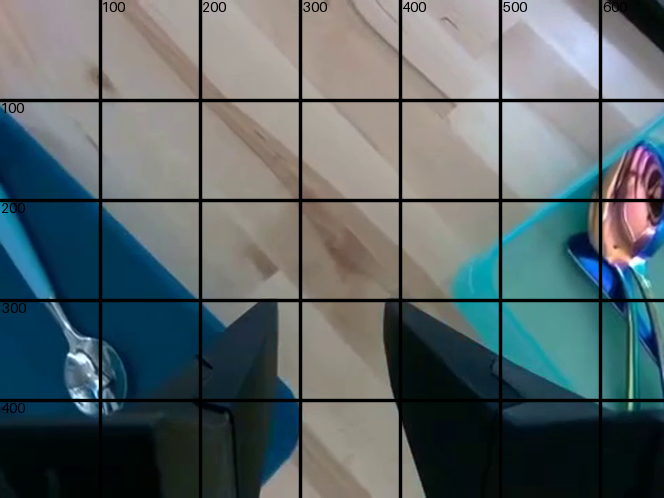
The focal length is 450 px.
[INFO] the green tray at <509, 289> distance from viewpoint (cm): 25.2
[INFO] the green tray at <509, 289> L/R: right
